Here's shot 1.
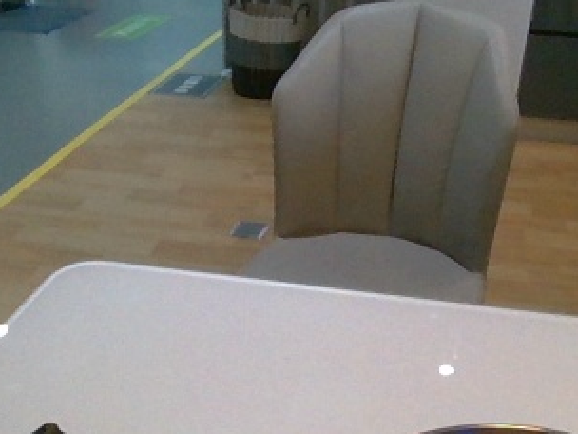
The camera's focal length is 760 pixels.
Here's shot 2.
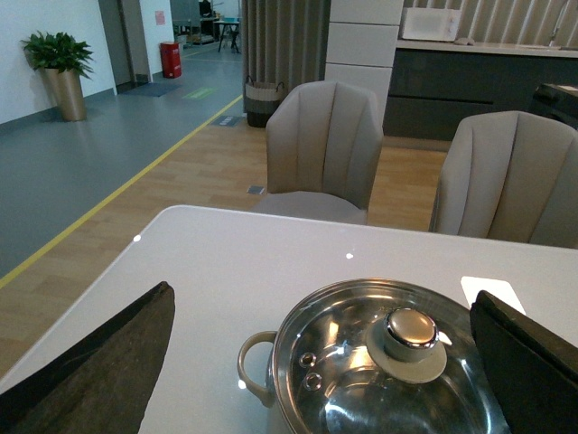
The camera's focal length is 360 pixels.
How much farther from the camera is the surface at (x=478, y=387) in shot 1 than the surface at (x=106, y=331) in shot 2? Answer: 60.9 centimetres
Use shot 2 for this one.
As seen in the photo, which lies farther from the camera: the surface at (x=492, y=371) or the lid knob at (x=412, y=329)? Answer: the lid knob at (x=412, y=329)
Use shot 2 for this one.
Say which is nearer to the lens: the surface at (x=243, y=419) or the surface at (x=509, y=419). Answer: the surface at (x=509, y=419)
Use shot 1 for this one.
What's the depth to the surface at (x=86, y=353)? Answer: about 73.4 centimetres
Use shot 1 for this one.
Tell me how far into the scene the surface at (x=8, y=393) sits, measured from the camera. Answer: about 67.5 centimetres
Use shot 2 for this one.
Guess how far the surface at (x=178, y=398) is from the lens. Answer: about 45.0 centimetres
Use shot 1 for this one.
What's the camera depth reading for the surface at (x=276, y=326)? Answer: about 77.6 centimetres
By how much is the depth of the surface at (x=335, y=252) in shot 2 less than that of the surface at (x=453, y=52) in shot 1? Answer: 74.7 centimetres
